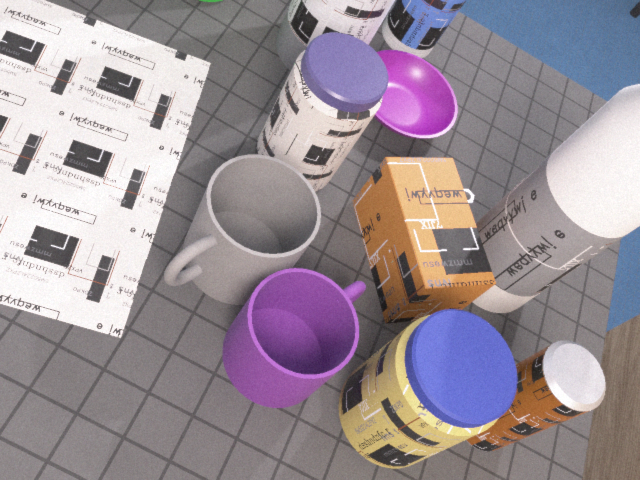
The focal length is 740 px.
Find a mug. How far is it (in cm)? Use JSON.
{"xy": [291, 336], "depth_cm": 60.7}
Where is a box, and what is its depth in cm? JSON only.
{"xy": [421, 238], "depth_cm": 60.8}
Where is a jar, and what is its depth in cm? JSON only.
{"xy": [428, 389], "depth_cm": 48.0}
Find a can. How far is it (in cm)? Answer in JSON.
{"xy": [547, 394], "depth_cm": 52.1}
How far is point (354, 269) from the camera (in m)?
0.665
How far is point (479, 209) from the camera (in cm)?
75.4
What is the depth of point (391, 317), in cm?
63.8
